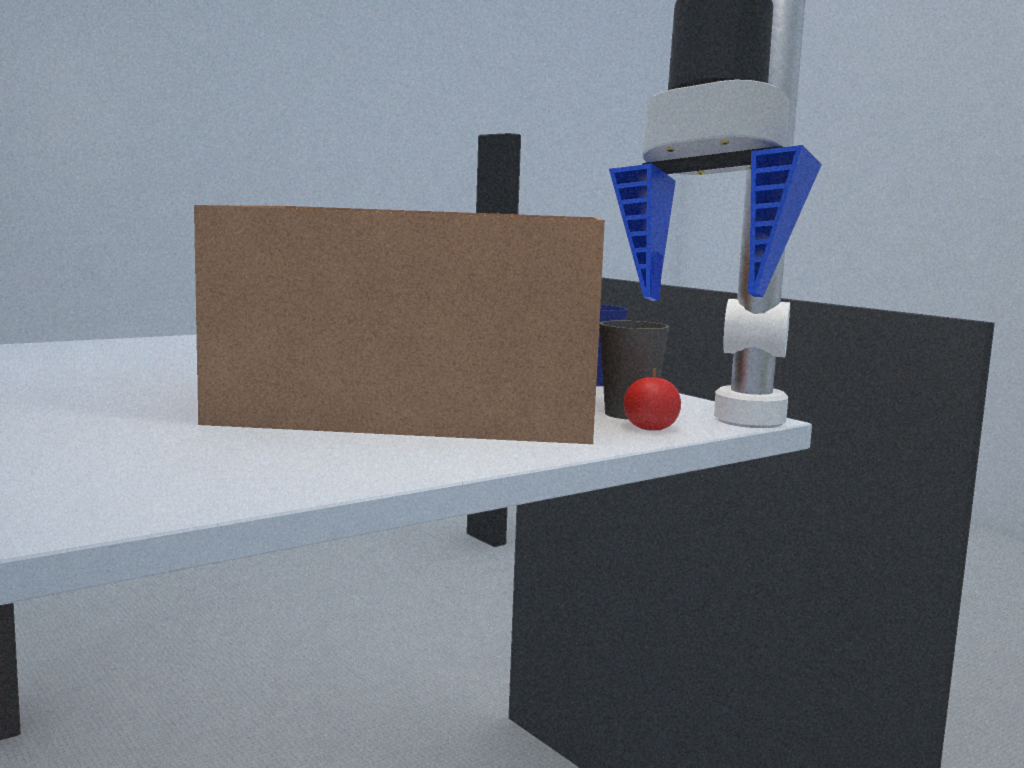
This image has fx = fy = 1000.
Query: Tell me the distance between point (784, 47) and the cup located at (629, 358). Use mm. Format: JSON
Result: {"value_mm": 358}
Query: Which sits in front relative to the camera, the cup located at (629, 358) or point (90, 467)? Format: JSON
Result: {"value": "point (90, 467)"}
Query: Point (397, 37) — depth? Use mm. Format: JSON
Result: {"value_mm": 4374}
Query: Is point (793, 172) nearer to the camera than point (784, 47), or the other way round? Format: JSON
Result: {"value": "point (793, 172)"}
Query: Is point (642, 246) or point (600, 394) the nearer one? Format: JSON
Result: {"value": "point (642, 246)"}
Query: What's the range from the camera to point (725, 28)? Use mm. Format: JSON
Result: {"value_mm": 573}
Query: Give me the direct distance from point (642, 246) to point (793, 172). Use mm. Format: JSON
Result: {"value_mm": 105}
